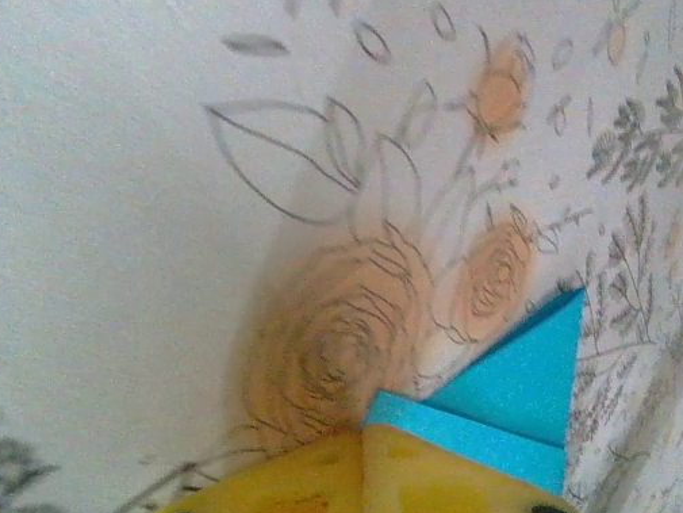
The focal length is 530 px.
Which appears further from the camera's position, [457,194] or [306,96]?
[457,194]

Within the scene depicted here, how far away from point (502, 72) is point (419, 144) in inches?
0.97

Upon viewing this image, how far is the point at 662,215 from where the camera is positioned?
17.6 centimetres

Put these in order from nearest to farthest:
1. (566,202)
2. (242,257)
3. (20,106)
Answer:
(20,106) → (242,257) → (566,202)

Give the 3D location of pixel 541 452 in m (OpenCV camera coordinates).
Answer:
(0.052, 0.051, 0.135)

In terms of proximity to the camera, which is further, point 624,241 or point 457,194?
point 624,241

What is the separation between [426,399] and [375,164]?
0.169 feet

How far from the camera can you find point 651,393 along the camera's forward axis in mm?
229

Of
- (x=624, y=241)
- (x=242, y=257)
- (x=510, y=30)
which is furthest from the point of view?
(x=624, y=241)

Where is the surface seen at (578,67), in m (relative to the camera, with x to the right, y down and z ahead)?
(0.052, -0.041, 0.113)

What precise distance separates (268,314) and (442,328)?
0.043 m

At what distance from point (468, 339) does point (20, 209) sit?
86 millimetres

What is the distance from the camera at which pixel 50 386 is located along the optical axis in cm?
5.6

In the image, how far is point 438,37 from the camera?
8.2 cm

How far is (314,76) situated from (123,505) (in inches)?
2.33

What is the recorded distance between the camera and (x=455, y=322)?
106 millimetres

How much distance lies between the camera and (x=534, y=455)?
0.436 ft

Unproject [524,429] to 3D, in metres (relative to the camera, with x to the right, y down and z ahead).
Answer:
(0.045, 0.043, 0.129)

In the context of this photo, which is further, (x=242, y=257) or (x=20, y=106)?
(x=242, y=257)

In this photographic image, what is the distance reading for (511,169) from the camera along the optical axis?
105 mm

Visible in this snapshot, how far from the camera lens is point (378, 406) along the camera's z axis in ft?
0.312

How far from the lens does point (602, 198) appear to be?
13.9 cm

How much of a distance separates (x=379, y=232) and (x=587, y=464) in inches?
6.28
